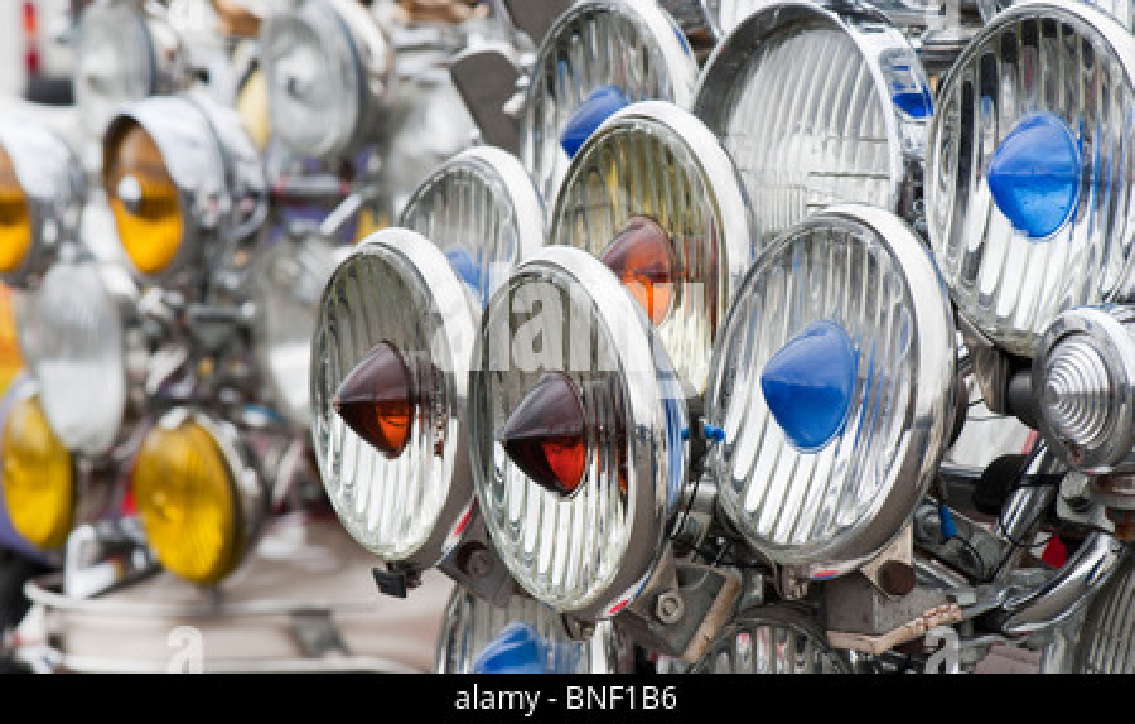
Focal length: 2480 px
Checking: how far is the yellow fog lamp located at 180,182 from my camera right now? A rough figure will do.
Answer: approx. 6 ft
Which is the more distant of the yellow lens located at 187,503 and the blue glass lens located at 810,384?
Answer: the yellow lens
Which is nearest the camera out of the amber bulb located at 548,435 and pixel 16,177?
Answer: the amber bulb located at 548,435
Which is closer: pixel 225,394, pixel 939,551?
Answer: pixel 939,551
